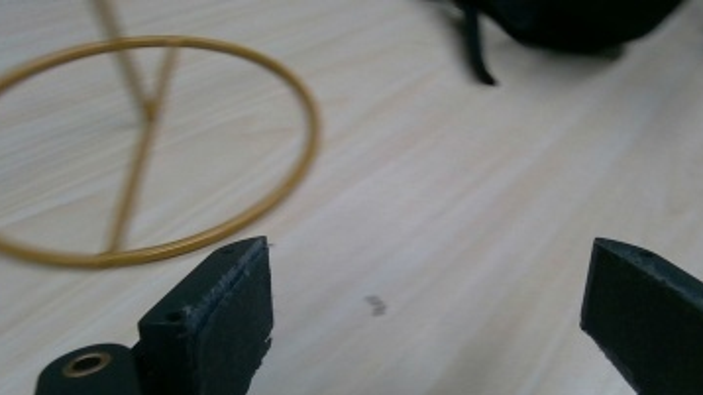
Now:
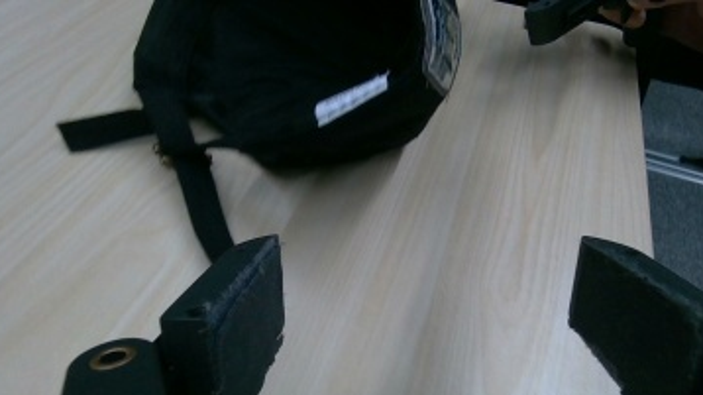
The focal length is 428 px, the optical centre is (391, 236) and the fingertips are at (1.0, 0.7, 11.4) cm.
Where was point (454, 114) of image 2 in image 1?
[673, 50]
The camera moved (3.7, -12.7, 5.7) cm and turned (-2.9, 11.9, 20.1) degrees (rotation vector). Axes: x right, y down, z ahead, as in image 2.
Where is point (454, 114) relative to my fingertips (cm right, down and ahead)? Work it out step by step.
Match in image 1: (673, 50)
Lens distortion: small
With the camera's turn undone = (673, 50) rotated by (2.9, -11.9, -20.1) degrees = (491, -24)
Shift in y = -24 - 114 = -138 px
Pixels from centre = -24 - 236 = -260 px
Depth = (focal length * move down - pixels from centre * move ahead) / shift = (428 * (-12.7) - (-260) * 5.7) / (-138) = (-5435.6 - (-1482)) / (-138) = -3953.6 / (-138) = 28.6 cm
Right of the camera = (x - centre x) * depth / focal length = (454 - 391) * 28.6 / 428 = 4.2 cm
Down from the camera = (y - centre y) * depth / focal length = (114 - 236) * 28.6 / 428 = -8.2 cm
From the fingertips = (right, down, depth) - fingertips = (4.2, -8.2, 28.6) - (1.0, 0.7, 11.4) = (3.2, -8.9, 17.2) cm
Would the fingertips close on that exact spot? no
